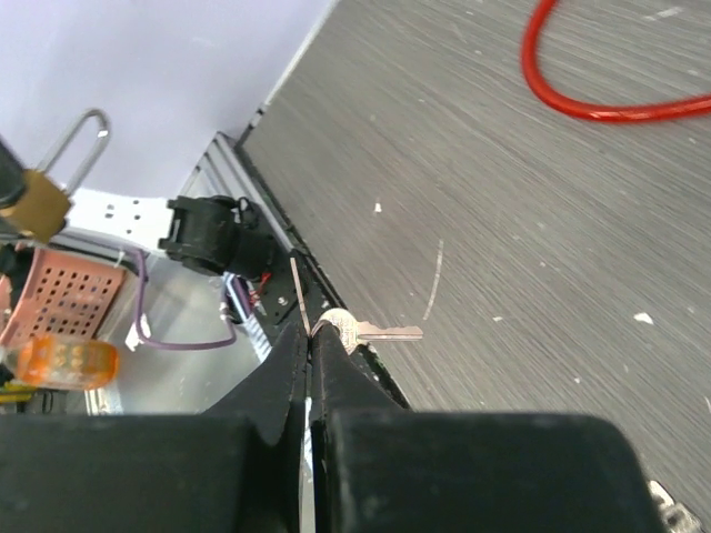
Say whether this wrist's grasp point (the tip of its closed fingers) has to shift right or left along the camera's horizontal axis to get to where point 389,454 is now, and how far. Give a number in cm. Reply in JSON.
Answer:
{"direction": "right", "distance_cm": 1.7}

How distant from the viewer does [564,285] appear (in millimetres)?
389

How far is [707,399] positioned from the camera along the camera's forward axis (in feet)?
1.036

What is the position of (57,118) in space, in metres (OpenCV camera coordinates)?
(-0.452, -0.225, 0.692)

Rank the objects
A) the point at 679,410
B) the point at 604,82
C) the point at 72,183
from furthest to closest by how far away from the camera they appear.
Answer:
the point at 72,183, the point at 604,82, the point at 679,410

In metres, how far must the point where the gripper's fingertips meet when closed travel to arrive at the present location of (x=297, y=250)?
0.463

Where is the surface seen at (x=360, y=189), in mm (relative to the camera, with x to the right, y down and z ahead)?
(5, -90, 567)

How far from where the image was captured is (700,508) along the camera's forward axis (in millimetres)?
304

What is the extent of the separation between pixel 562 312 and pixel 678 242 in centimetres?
9.0

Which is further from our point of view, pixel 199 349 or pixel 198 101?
pixel 198 101

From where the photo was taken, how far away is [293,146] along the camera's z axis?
2.222ft

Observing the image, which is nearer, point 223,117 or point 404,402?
point 404,402

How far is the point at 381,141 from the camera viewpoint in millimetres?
564

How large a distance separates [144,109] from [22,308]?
436 mm

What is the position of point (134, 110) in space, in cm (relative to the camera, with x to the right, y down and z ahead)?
(-35.3, -25.0, 74.3)

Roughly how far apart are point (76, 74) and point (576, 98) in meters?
0.657

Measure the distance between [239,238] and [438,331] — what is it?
27.6cm

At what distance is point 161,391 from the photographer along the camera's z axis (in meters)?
0.747

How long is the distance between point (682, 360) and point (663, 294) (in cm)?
4.5

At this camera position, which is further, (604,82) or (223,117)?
(223,117)

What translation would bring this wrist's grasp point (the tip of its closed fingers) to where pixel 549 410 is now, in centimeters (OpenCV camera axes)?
(16.1, 8.9, 22.4)

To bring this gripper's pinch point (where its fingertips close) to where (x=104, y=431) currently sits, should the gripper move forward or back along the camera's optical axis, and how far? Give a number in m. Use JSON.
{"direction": "back", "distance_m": 0.117}

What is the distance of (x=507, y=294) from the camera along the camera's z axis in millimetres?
417

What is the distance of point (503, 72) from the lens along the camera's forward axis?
0.477m

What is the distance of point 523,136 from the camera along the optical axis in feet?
1.459

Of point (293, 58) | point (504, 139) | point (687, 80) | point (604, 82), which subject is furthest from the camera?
point (293, 58)

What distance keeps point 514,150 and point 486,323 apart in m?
0.160
